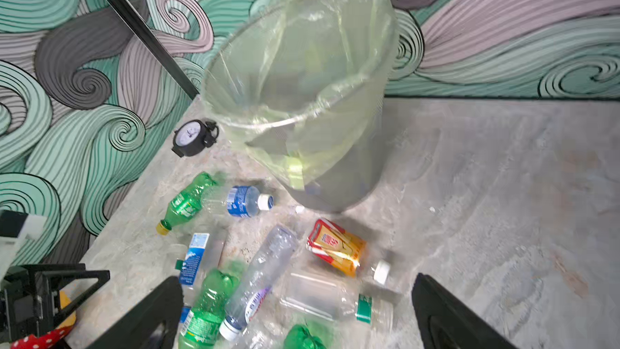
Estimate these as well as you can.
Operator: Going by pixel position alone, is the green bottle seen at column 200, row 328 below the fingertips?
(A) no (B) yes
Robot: (B) yes
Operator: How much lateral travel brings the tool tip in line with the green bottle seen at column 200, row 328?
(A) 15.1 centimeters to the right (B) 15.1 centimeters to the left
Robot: (B) 15.1 centimeters to the left
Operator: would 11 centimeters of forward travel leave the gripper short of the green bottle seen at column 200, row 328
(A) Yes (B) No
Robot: (A) Yes
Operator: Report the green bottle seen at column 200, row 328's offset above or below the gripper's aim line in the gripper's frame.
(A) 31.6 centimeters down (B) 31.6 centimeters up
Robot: (A) 31.6 centimeters down
